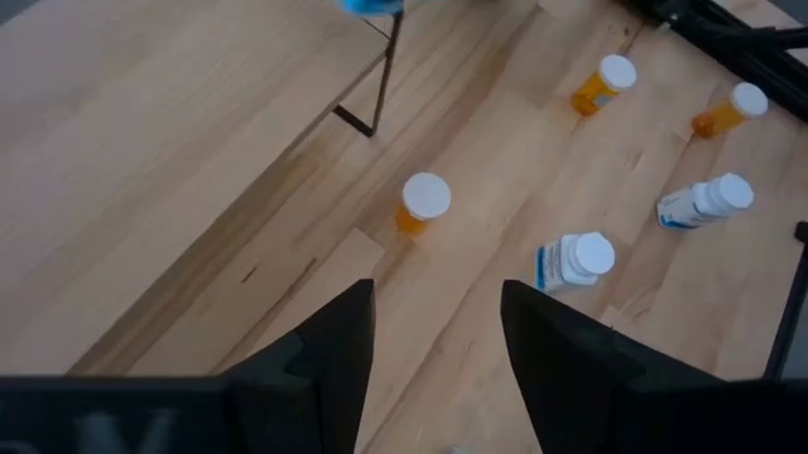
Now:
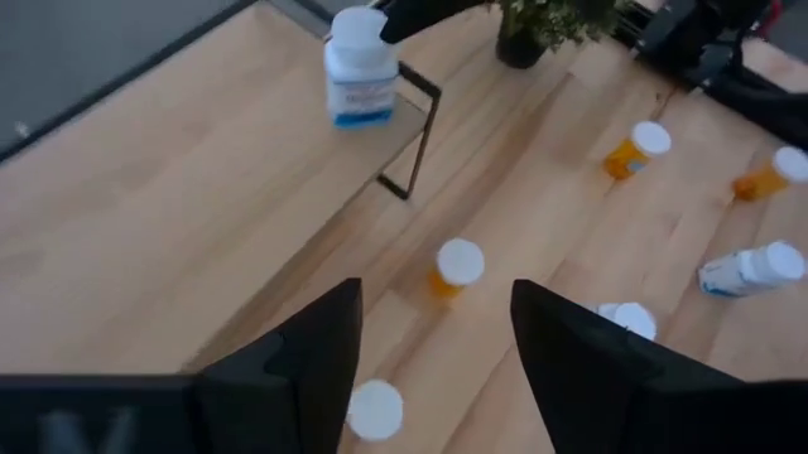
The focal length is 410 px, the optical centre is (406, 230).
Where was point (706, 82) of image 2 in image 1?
[673, 17]
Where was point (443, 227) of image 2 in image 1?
[410, 164]
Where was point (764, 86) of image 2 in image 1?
[728, 21]
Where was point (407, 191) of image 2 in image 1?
[371, 127]
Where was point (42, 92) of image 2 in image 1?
out of view
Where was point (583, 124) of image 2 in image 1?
[552, 58]
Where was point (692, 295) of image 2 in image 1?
[650, 228]
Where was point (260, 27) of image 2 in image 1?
out of view
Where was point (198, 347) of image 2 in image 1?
[153, 280]
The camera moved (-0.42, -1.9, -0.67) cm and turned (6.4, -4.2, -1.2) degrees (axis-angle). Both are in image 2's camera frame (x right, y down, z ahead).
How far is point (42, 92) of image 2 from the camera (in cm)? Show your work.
Match in image 1: out of view, so can't triangulate
Estimated depth ≈ 141.3 cm
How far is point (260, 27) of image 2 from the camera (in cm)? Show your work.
Match in image 1: out of view, so can't triangulate
Estimated depth ≈ 35.2 cm
